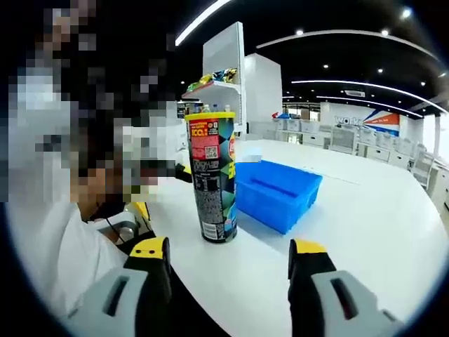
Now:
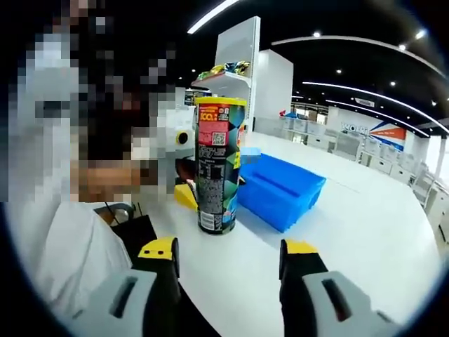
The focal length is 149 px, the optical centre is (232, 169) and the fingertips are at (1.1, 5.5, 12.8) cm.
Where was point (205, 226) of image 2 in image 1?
[209, 236]
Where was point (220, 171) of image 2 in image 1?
[216, 183]
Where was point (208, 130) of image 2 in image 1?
[200, 145]
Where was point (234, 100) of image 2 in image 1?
[222, 114]
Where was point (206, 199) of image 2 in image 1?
[206, 210]
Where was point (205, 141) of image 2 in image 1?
[198, 156]
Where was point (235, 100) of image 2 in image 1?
[223, 114]
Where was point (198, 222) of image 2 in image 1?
[202, 233]
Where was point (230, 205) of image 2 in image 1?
[230, 213]
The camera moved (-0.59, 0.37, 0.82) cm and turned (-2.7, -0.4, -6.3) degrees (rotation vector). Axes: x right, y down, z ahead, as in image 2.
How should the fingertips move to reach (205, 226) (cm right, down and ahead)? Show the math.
Same point in image 1: (209, 236)
Lens distortion: small
Without the rotation = (209, 236) rotated by (2.7, 0.4, 6.3) degrees = (204, 225)
Disparity in x = 204 − 205 = -1 px, too small to triangulate
Estimated depth ≈ 22.2 cm
Right of the camera ≈ -4.3 cm
Down from the camera ≈ 9.1 cm
Offset = (right, down, depth) − fingertips = (-4.3, 9.1, 22.2) − (1.1, 5.5, 12.8) = (-5.4, 3.6, 9.4) cm
Between the fingers? no
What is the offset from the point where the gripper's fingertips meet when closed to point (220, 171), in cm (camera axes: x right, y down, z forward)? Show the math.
Same point in image 1: (216, 183)
Lens distortion: small
Without the rotation = (216, 183) rotated by (2.7, 0.4, 6.3) degrees = (216, 174)
Disparity in x = 216 − 220 = -4 px, too small to triangulate
Estimated depth ≈ 18.6 cm
Right of the camera = (x − centre x) × depth / focal length = (220 − 232) × 18.6 / 149 = -1.5 cm
Down from the camera = (y − centre y) × depth / focal length = (171 − 169) × 18.6 / 149 = 0.2 cm
Offset = (right, down, depth) − fingertips = (-1.5, 0.2, 18.6) − (1.1, 5.5, 12.8) = (-2.6, -5.3, 5.8) cm
Between the fingers? no
